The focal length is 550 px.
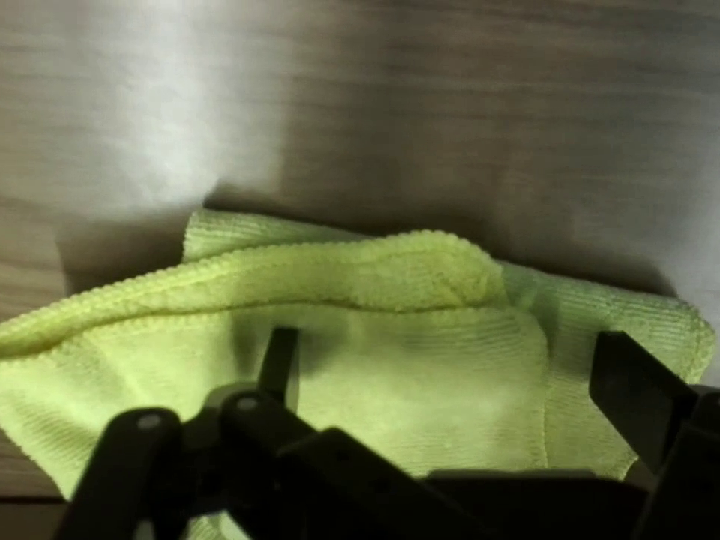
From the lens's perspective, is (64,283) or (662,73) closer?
(662,73)

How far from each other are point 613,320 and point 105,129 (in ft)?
0.509

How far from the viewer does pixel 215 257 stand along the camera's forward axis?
14.8cm

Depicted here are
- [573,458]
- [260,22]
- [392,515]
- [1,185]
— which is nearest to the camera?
[392,515]

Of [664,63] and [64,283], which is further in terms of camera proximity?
[64,283]

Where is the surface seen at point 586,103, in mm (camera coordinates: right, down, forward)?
(61, -45, 151)

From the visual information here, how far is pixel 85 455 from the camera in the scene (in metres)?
0.165

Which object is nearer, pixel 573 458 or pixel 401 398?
pixel 401 398

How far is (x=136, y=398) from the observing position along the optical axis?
0.528ft

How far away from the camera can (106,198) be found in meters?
0.163

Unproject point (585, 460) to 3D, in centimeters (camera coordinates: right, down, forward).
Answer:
(7.5, 6.4, 18.6)

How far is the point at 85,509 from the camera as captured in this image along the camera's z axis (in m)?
0.083

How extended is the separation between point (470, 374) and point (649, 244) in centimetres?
7.0

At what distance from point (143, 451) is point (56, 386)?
0.234 ft

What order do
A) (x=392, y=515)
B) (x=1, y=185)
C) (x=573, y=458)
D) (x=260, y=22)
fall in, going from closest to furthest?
(x=392, y=515), (x=260, y=22), (x=1, y=185), (x=573, y=458)

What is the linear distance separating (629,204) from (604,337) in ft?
0.136

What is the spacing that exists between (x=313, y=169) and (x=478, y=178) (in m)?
0.048

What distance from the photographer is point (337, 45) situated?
0.469 ft

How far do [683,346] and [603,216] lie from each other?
0.145 ft

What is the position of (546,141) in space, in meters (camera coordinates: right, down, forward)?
(0.052, -0.036, 0.156)

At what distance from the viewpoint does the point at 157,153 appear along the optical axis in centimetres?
15.7

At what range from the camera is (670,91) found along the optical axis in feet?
0.489

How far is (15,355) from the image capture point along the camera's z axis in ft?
0.492
